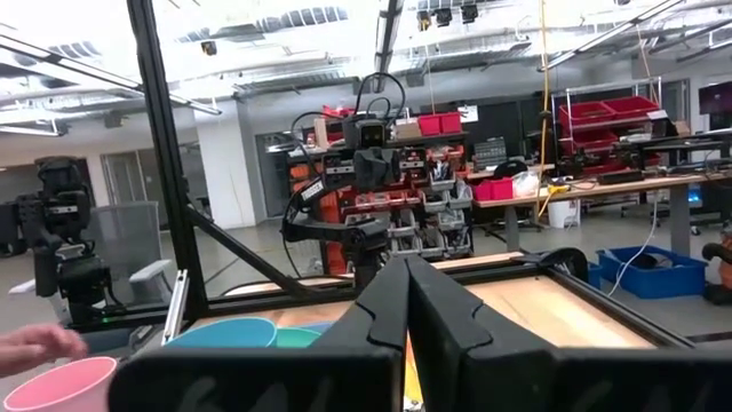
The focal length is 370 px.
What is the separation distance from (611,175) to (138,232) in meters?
3.009

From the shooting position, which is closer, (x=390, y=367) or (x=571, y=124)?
(x=390, y=367)

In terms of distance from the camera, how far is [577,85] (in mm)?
4975

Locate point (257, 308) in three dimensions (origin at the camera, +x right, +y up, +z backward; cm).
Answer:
(-22.3, -20.4, -75.6)

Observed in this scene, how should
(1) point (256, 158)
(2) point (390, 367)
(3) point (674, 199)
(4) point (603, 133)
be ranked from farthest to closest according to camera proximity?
(1) point (256, 158) > (4) point (603, 133) > (3) point (674, 199) > (2) point (390, 367)

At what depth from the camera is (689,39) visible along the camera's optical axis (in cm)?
473.7

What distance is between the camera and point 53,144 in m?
4.380

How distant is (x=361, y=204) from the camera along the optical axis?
93.06 inches

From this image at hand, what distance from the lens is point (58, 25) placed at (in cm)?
322.4

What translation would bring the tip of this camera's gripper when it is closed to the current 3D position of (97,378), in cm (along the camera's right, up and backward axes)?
(-28.4, -15.4, -26.3)

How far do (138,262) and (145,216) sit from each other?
0.265 metres

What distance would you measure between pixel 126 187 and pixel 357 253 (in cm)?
475.6

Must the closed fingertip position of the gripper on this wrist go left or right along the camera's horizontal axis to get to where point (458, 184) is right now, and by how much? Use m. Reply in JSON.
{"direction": "right", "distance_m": 0.565}

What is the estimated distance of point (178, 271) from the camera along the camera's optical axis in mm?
734

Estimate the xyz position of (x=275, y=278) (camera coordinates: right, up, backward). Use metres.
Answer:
(-0.187, -0.143, -0.756)

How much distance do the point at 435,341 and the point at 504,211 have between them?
8.812ft

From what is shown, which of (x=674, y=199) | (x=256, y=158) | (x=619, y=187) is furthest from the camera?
(x=256, y=158)

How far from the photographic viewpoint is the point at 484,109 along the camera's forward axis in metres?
4.793

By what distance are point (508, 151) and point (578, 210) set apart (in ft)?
3.710

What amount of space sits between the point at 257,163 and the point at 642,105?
16.239ft

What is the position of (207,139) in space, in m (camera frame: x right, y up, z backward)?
(-2.183, 0.951, -5.058)

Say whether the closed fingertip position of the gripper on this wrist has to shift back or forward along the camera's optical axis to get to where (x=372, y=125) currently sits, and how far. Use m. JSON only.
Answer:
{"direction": "forward", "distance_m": 0.550}

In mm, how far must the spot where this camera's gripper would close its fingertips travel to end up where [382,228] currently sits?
667

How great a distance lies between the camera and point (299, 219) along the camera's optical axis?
35.58 inches

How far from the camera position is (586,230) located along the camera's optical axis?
3863 millimetres

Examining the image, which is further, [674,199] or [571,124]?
[571,124]

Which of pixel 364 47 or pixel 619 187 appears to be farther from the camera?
pixel 364 47
